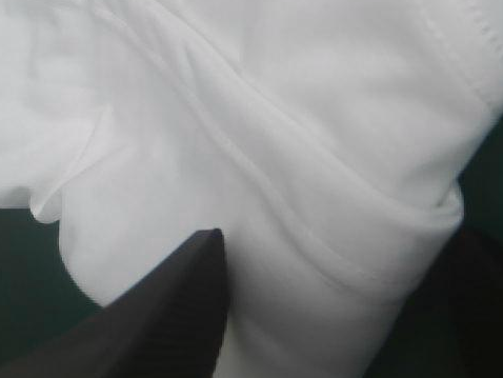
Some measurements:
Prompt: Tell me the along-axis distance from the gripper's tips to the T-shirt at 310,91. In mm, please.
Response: About 6mm along the axis.

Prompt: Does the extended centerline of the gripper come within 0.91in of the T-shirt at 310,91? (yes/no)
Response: no

